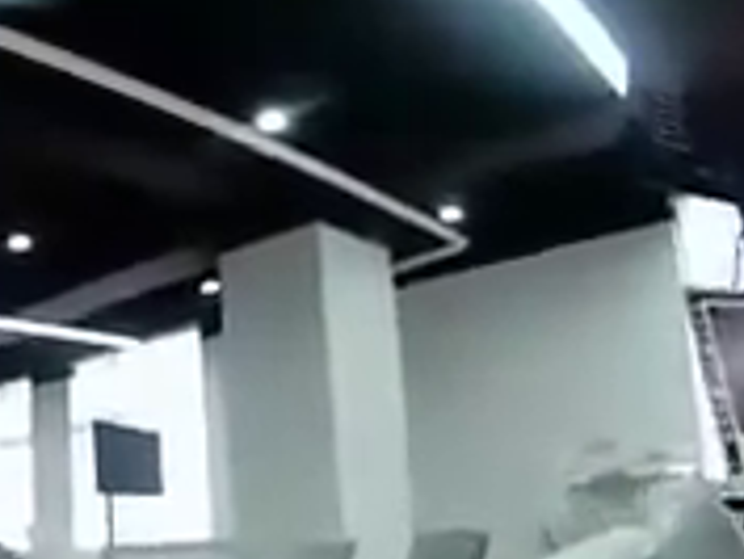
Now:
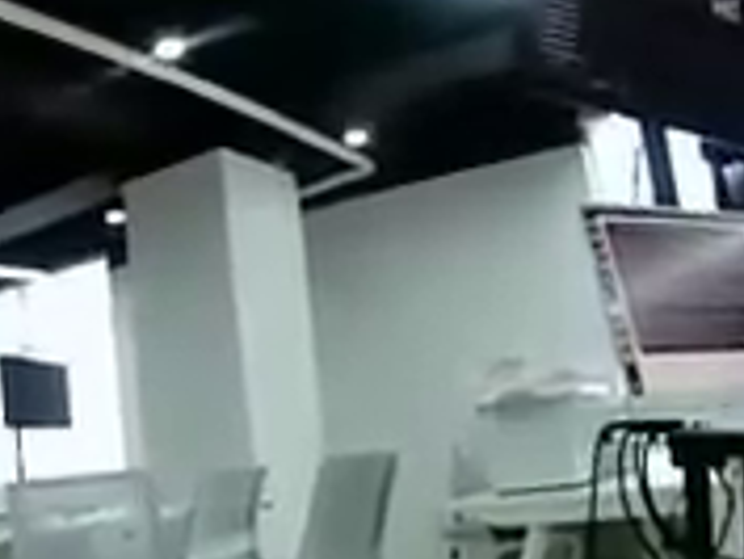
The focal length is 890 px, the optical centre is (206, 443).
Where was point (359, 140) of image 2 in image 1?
[453, 217]
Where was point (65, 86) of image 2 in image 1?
[164, 155]
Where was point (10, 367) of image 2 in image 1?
[102, 433]
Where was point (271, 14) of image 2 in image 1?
[366, 88]
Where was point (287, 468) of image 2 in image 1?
[378, 543]
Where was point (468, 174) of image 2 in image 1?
[560, 252]
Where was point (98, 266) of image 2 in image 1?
[191, 336]
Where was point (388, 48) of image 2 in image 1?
[484, 126]
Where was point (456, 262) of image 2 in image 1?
[546, 340]
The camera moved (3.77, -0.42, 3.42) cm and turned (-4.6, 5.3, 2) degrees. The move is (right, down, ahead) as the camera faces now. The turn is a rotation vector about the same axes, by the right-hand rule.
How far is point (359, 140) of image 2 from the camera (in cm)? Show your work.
In image 1: (453, 217)
Lens distortion: too large to triangulate
Estimated depth ≈ 492.9 cm
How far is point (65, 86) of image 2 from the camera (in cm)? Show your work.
In image 1: (164, 155)
Lens distortion: too large to triangulate
Estimated depth ≈ 410.3 cm
